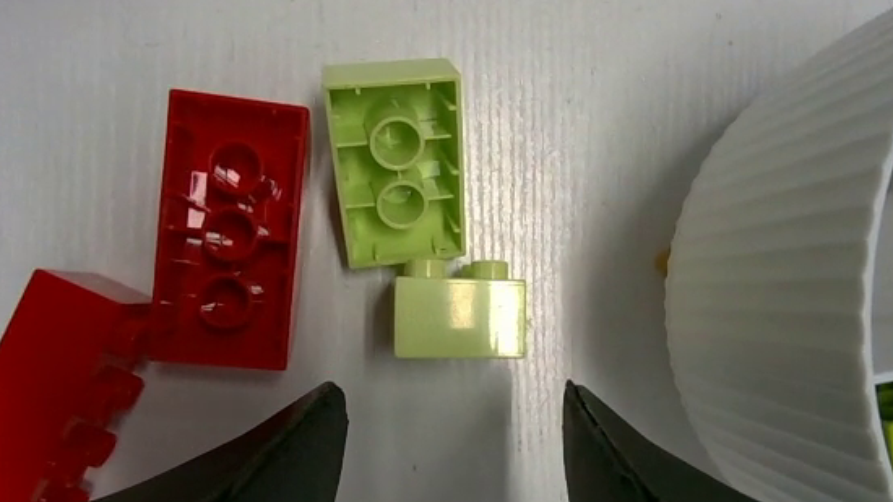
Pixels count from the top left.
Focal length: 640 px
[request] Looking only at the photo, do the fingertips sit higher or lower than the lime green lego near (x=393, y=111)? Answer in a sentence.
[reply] The fingertips are lower in the photo.
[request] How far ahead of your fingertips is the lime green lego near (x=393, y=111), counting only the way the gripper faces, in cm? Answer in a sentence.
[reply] In the gripper's forward direction, the gap from the tips to the lime green lego near (x=393, y=111) measures 5.3 cm.
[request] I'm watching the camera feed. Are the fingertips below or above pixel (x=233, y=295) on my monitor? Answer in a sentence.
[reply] The fingertips appear below pixel (x=233, y=295) in the shot.
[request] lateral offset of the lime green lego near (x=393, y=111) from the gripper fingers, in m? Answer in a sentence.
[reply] Measured left/right from the fingertips, the lime green lego near (x=393, y=111) sits 0.014 m to the left.
